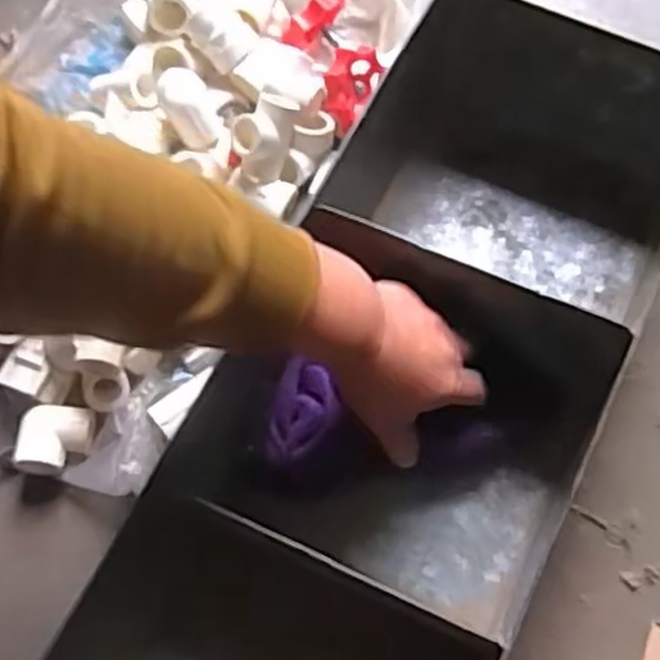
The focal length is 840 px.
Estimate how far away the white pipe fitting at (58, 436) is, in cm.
54.8
